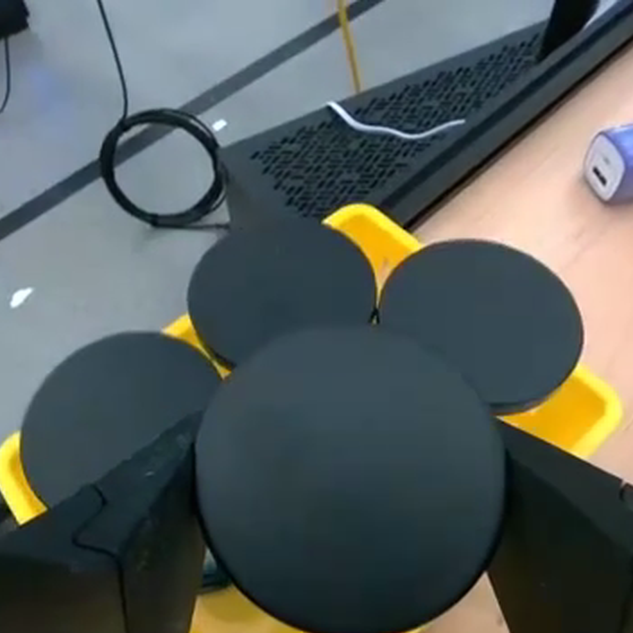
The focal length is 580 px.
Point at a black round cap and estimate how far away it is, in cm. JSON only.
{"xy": [352, 454], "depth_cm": 8.3}
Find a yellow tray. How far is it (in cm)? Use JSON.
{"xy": [574, 420], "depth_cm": 17.1}
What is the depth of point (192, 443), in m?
0.09
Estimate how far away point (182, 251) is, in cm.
143.0
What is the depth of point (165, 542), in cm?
7.3
